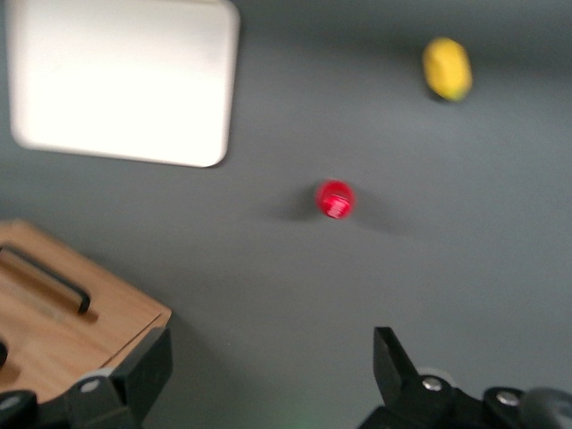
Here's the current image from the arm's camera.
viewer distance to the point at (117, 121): 601 mm
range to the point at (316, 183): 595 mm
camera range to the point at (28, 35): 585 mm
